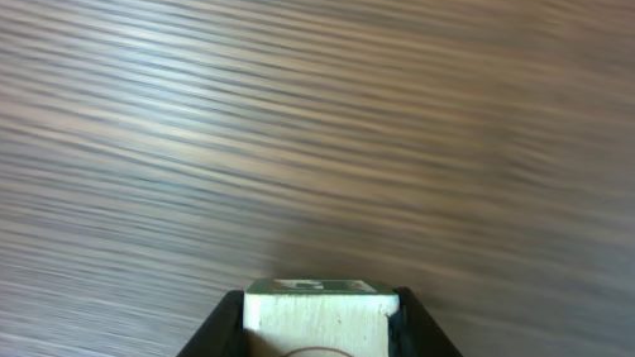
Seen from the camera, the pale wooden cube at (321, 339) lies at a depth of 0.08m.
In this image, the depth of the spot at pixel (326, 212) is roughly 0.11m.
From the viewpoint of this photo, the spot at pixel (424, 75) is 0.10m away.
